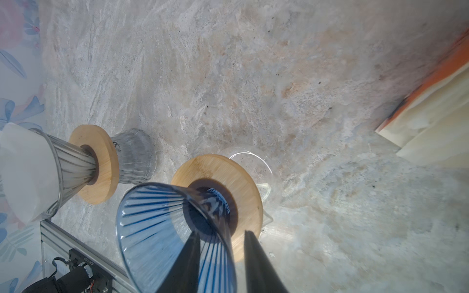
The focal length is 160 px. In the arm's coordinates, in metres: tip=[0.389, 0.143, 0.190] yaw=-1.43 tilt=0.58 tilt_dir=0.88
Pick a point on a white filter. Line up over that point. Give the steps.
White filter: at (28, 167)
Spot straight below the gripper: (244, 205)
Offset right in the image ≈ -0.222 m
Offset up in the image ≈ 0.025 m
Image right, in the arm's axes = (cos(yaw), sin(yaw)) = (cos(-1.43), sin(-1.43)) = (0.140, -0.990)
Image up, in the arm's axes = (-sin(yaw), cos(yaw)) = (0.990, 0.140)
Move = offset right × image right + offset up × image up = -0.222 × (0.140, -0.990) + 0.025 × (0.990, 0.140) = (-0.006, 0.223) m
New position = tip + move = (0.389, 0.143) + (-0.006, 0.223) = (0.383, 0.366) m
Length of the move = √((-0.006)² + 0.223²) = 0.223 m
Lined up before the move (within 0.02 m)? 0.223 ≥ 0.02, so no
